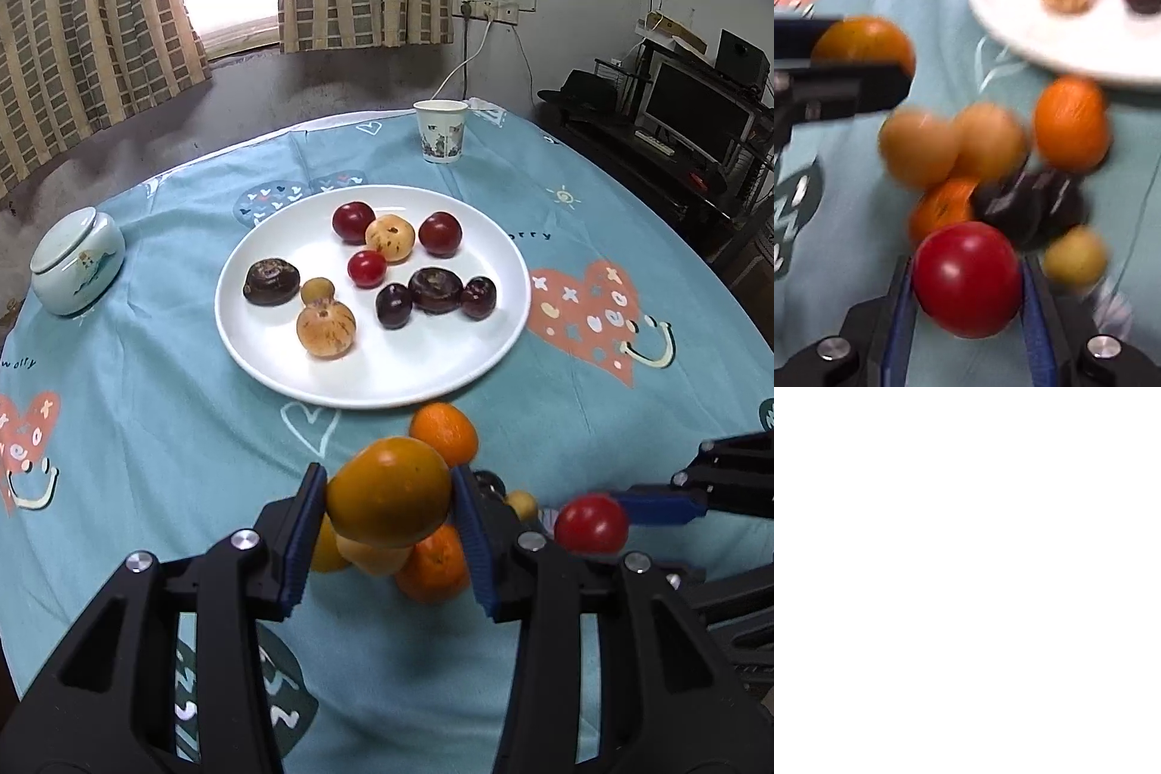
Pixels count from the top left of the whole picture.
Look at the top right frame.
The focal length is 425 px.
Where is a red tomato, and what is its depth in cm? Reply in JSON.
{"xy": [968, 278], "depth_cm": 10.2}
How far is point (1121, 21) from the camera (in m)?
0.244
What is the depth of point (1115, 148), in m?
0.210
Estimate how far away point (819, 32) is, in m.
0.152
